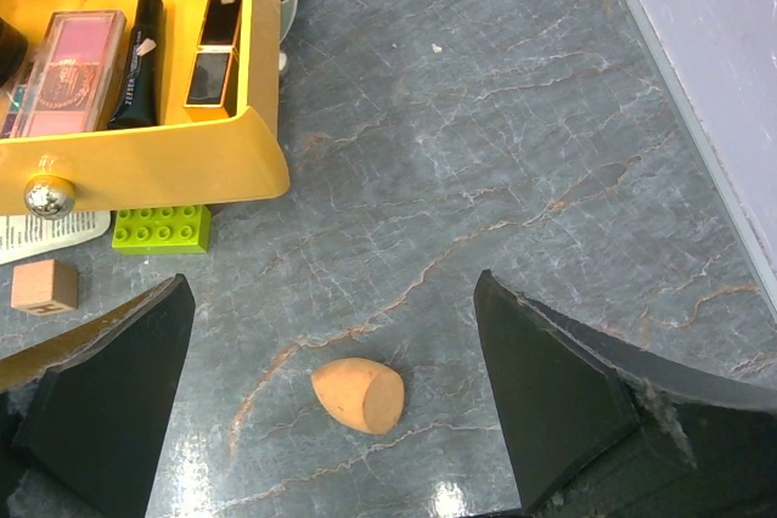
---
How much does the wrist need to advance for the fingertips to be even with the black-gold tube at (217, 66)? 6.6 inches
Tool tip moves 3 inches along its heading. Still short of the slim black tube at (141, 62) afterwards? Yes
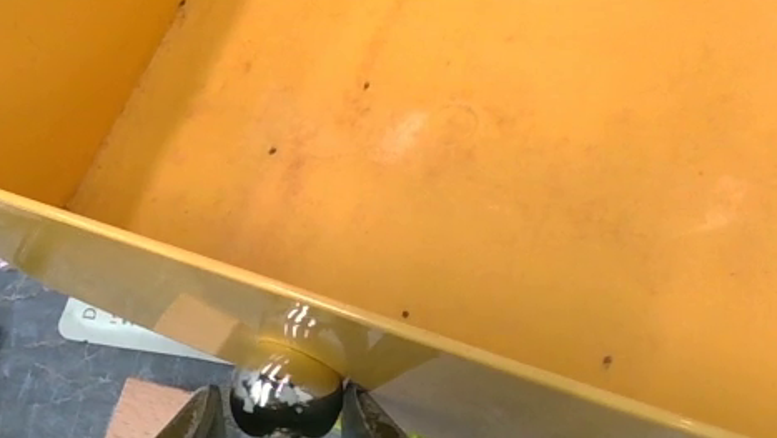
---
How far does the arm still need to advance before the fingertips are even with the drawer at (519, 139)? 3.0 inches
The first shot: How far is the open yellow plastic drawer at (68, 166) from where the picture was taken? 9.5 inches
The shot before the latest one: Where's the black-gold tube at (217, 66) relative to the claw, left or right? Left
